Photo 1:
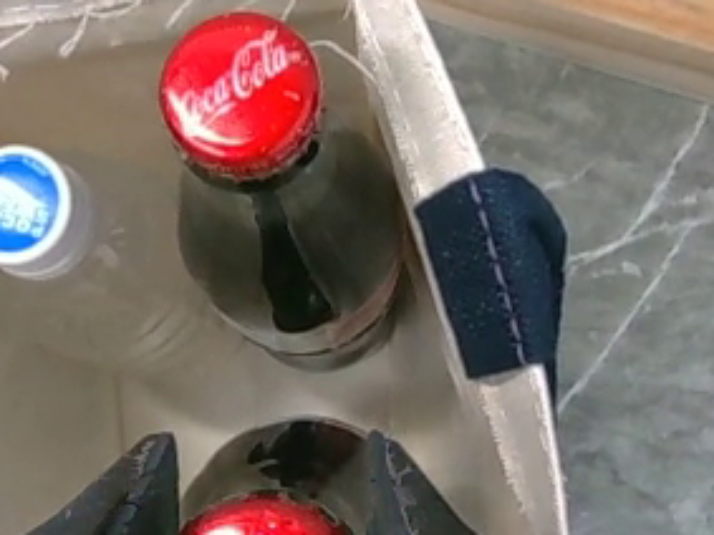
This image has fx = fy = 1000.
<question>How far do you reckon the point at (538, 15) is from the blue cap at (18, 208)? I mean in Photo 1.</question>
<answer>262 mm</answer>
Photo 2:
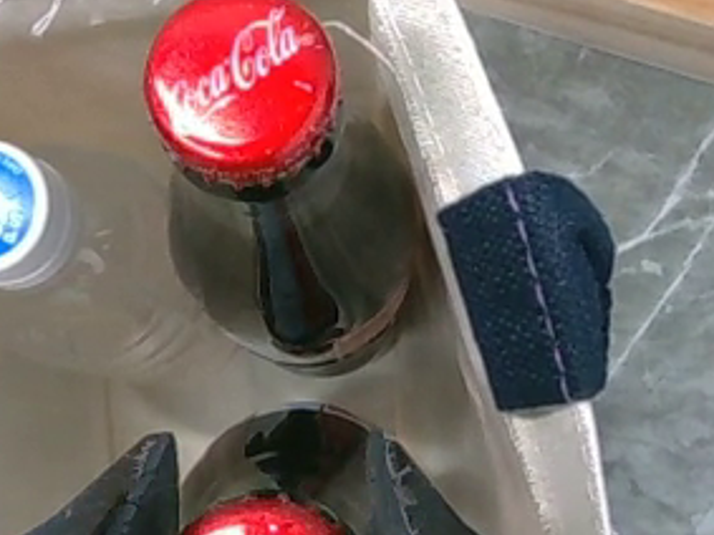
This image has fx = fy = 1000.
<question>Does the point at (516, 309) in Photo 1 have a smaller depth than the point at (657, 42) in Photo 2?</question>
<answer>Yes</answer>
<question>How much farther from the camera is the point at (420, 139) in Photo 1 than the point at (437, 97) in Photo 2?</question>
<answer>28 mm</answer>
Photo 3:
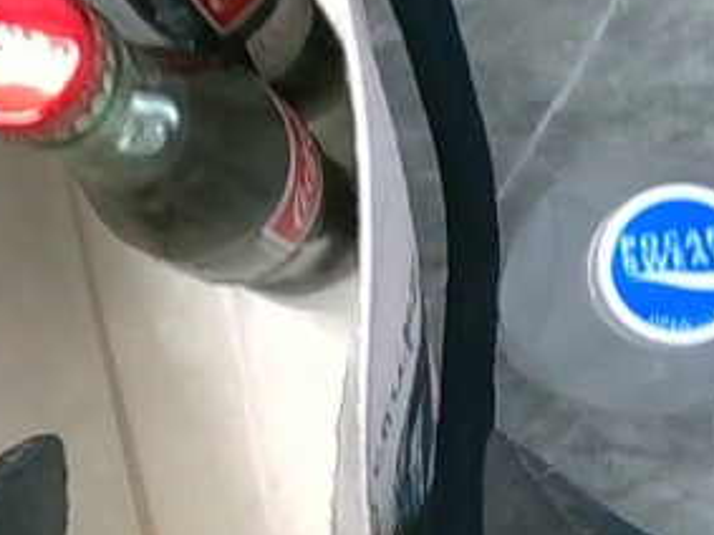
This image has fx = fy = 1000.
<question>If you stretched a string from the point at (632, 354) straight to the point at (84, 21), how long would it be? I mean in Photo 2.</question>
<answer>282 mm</answer>
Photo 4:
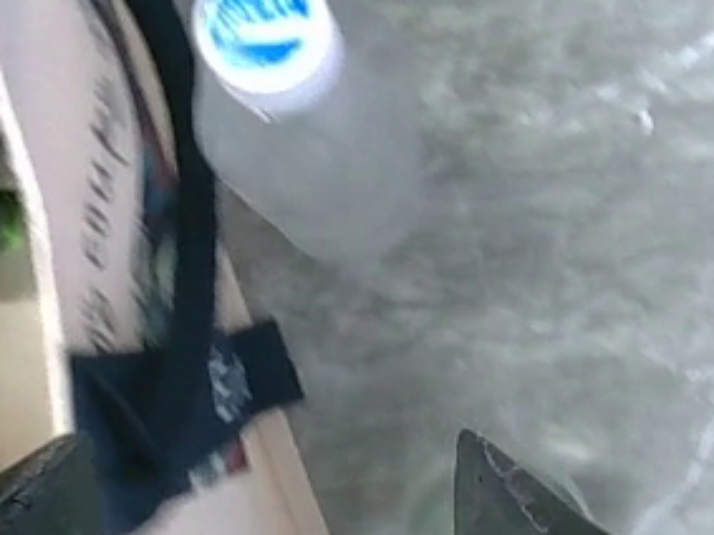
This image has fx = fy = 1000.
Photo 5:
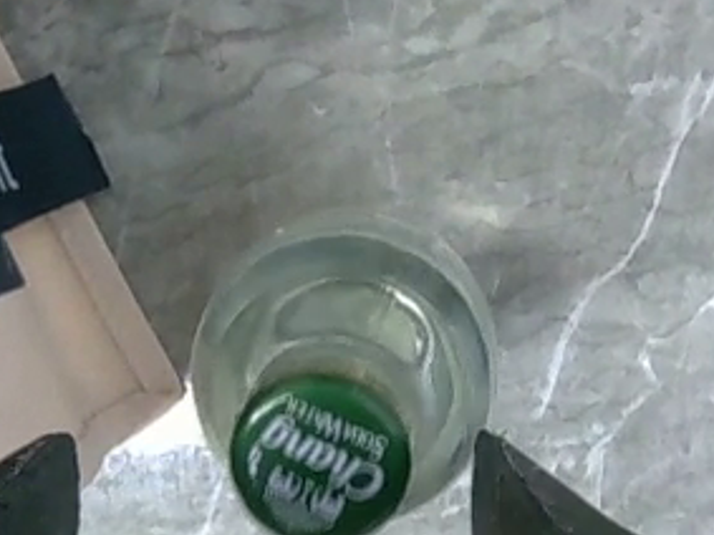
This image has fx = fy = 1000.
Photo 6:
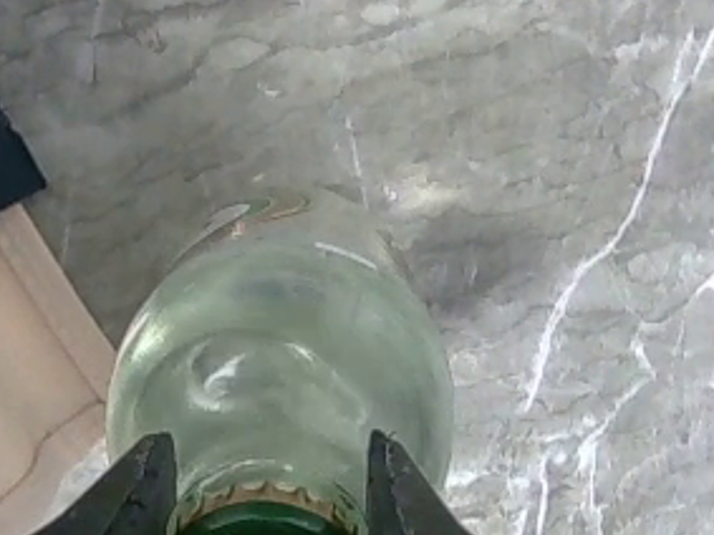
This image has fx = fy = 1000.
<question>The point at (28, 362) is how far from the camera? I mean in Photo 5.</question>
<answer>258 mm</answer>
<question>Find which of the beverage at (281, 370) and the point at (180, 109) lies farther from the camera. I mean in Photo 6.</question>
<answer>The point at (180, 109)</answer>
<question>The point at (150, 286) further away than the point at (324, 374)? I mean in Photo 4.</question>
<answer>No</answer>
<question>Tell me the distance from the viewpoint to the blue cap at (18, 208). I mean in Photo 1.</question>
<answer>238 mm</answer>
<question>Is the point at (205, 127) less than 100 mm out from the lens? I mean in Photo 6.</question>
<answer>No</answer>
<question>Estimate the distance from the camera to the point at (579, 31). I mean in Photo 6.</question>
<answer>268 mm</answer>
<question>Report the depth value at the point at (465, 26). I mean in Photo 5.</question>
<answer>300 mm</answer>
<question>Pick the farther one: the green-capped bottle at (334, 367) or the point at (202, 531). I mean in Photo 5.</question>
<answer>The point at (202, 531)</answer>
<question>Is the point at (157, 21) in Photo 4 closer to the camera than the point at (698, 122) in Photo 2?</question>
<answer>Yes</answer>
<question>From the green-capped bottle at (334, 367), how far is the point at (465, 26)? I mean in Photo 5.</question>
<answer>180 mm</answer>
